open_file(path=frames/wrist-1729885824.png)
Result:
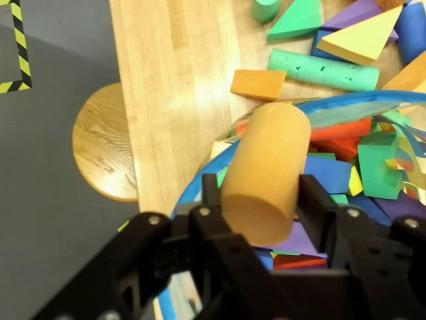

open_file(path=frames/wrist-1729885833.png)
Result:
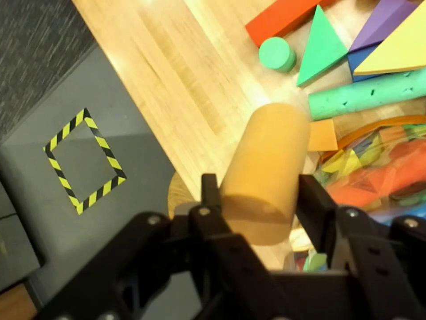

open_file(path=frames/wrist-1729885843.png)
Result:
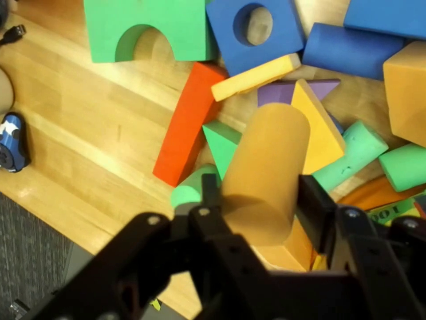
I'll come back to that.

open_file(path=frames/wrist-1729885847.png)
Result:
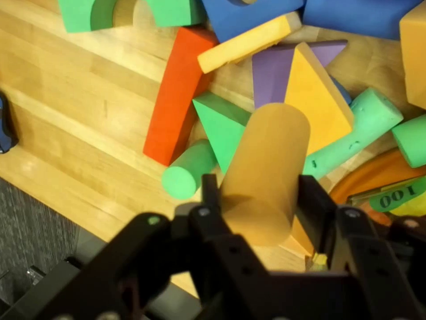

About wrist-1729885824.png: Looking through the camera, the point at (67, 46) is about 167 centimetres away.
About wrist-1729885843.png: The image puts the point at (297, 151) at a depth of 17 centimetres.
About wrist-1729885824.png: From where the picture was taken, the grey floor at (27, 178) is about 172 centimetres away.
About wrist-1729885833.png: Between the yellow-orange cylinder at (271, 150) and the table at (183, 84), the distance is 41 centimetres.
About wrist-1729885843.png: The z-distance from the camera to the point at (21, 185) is 57 centimetres.
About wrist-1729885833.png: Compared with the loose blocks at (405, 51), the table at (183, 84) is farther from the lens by 19 centimetres.
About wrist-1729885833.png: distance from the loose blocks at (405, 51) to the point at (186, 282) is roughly 172 centimetres
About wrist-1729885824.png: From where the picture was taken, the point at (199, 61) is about 54 centimetres away.
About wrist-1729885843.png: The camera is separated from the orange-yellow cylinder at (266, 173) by 15 centimetres.
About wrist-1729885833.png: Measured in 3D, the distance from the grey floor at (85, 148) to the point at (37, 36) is 78 centimetres.
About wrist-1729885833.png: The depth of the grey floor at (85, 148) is 202 centimetres.
